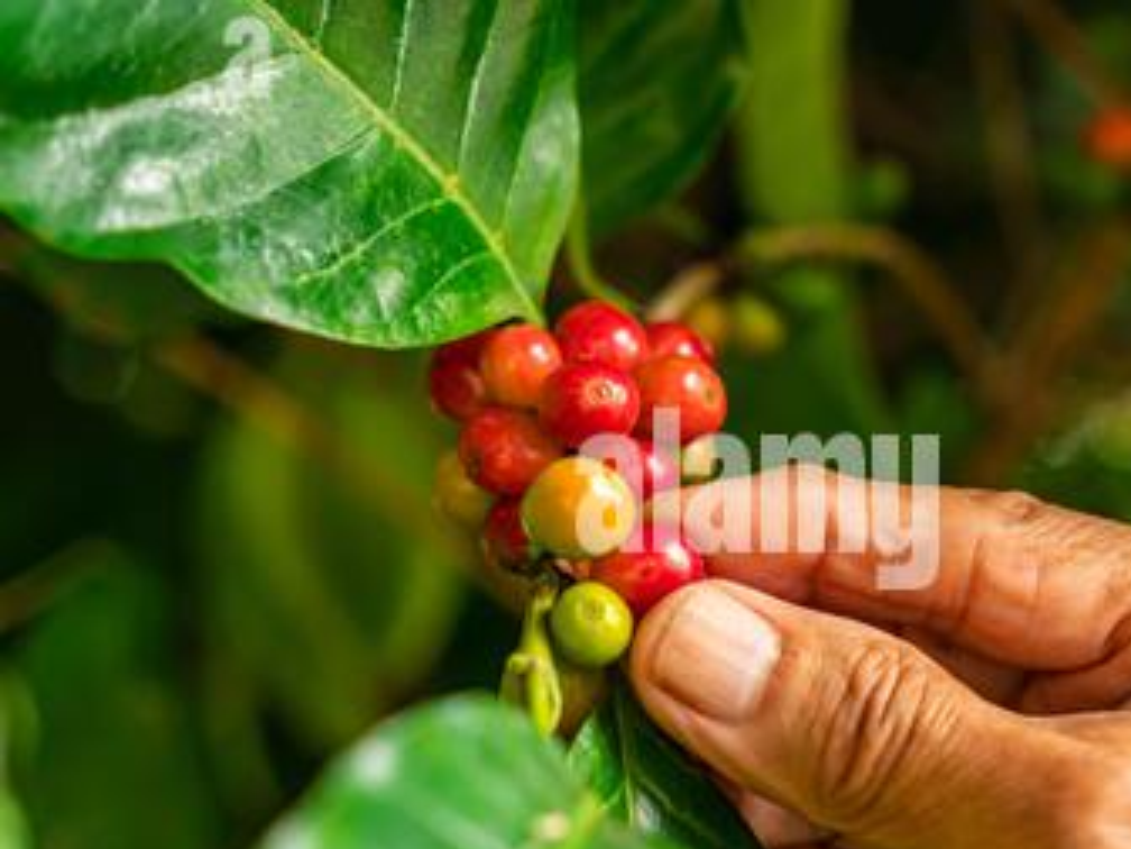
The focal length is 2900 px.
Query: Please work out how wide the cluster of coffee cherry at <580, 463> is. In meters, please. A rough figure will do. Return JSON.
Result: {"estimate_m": 0.04}
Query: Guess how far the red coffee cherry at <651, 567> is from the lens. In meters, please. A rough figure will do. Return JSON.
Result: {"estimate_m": 0.41}
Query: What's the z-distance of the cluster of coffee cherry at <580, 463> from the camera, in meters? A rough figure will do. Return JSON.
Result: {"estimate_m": 0.39}
